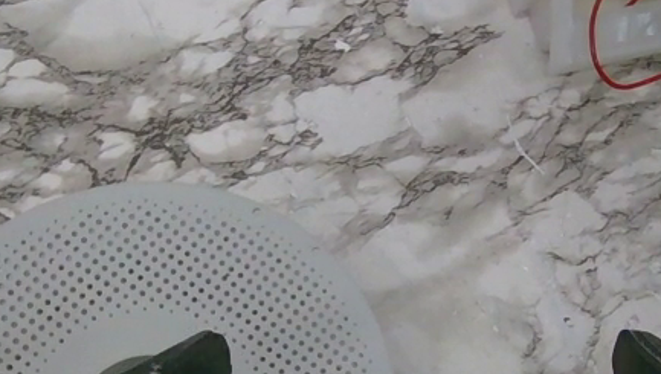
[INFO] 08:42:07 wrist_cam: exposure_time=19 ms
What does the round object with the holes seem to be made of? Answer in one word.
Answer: Plastic
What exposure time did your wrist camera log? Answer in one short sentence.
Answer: The logged exposure time is 19 ms.
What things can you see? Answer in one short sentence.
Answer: I can see a pale round object full of small holes, a red wire or cord, part of a whitish translucent object and dark gripper tips, on a marble-patterned surface.
Checking: how far is the white perforated disc near (109,301) from the spot at pixel (188,237) (millimetres)? A rough figure will do.
Answer: 40 mm.
Distance of the spot at pixel (93,367) from camera < 700 mm? Write 1 for yes and 0 for no.
Answer: 1
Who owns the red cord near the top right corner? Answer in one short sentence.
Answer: I can't tell who owns it from a photo.
What's farther from the viewpoint: the spot at pixel (306,342) or the spot at pixel (550,307)?
Answer: The spot at pixel (550,307).
Quick one: depth of the white perforated disc near (109,301) (millimetres)? A rough figure will do.
Answer: 284 mm.
